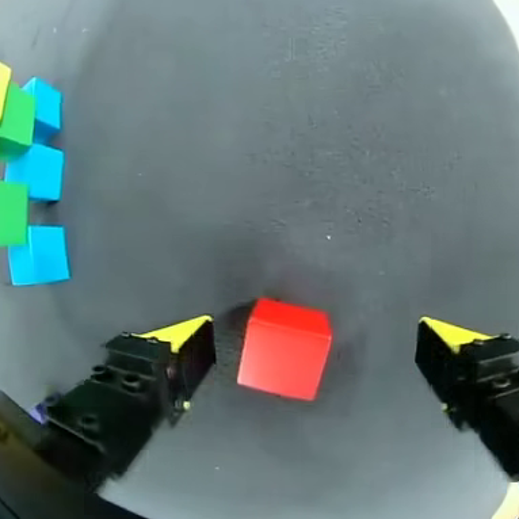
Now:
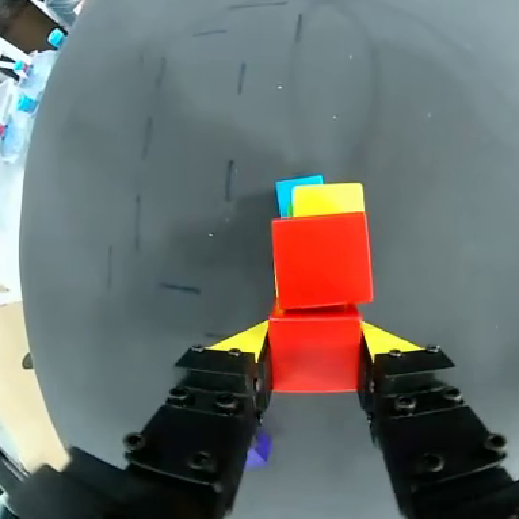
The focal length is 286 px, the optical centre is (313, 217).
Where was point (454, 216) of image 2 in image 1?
[200, 66]
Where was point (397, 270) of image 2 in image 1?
[122, 161]
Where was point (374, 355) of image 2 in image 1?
on the gripper
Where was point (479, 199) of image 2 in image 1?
[245, 36]
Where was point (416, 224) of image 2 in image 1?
[144, 94]
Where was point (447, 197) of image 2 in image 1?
[190, 48]
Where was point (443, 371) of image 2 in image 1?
on the gripper
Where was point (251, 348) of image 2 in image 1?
on the gripper
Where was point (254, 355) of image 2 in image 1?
on the gripper
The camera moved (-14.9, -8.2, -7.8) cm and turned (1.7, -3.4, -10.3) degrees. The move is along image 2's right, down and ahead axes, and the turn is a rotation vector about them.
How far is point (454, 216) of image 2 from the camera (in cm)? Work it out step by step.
In image 1: (200, 66)
Lens distortion: too large to triangulate
Depth ≈ 20.9 cm
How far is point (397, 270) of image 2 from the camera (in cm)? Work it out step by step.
In image 1: (122, 161)
Lens distortion: too large to triangulate
Depth ≈ 20.7 cm
